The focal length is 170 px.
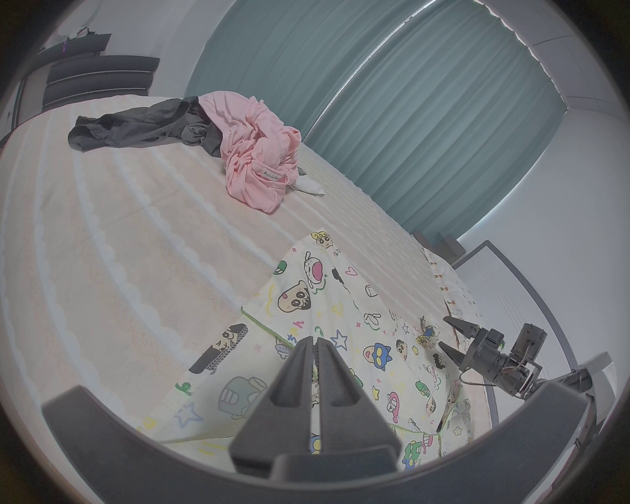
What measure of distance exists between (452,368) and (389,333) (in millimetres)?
255

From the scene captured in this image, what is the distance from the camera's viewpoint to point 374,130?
110.5cm

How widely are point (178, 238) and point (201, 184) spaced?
0.134m

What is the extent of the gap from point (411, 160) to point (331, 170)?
0.745m

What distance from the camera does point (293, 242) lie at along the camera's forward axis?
0.977ft

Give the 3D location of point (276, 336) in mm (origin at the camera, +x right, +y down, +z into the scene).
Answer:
(-42, 92, 171)

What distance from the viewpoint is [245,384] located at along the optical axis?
120mm

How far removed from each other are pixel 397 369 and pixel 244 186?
39.9 cm

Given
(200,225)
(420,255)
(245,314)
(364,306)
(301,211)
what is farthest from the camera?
(420,255)

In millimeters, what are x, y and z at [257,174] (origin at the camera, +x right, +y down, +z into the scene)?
(-103, -141, 284)

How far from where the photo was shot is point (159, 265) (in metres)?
0.140

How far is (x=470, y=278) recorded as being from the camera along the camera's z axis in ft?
3.126

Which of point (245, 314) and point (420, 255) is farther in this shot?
point (420, 255)

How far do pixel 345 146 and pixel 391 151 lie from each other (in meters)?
0.374

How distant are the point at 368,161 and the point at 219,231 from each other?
136.4 cm

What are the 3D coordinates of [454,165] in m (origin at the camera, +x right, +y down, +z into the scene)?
(1.152, -0.713, 1.051)

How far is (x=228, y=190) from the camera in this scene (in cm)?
27.6

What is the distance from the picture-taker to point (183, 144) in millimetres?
289

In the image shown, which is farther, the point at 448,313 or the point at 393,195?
the point at 393,195

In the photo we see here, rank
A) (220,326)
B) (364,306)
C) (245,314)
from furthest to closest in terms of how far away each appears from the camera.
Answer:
(364,306) → (245,314) → (220,326)

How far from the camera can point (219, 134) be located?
0.329m

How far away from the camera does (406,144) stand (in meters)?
1.095

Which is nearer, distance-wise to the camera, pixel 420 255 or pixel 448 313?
pixel 448 313
